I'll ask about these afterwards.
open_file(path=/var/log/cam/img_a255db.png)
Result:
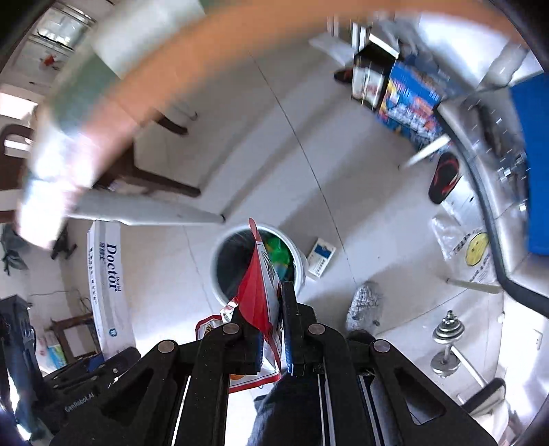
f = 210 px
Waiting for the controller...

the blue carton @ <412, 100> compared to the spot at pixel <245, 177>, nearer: The blue carton @ <412, 100>.
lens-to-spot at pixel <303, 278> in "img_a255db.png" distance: 0.507 metres.
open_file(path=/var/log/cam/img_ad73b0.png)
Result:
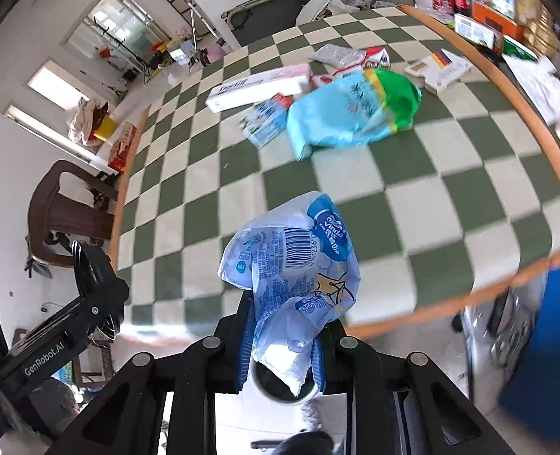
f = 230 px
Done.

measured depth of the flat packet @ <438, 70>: 0.271 metres.
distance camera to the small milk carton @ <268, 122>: 0.331 metres.
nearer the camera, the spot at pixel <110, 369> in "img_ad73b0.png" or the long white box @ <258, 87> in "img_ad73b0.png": The long white box @ <258, 87> in "img_ad73b0.png".
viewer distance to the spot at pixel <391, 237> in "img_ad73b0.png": 0.240 metres.
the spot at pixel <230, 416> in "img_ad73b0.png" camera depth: 0.912 metres.
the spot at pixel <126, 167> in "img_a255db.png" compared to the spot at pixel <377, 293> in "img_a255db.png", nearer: The spot at pixel <126, 167> in "img_a255db.png".
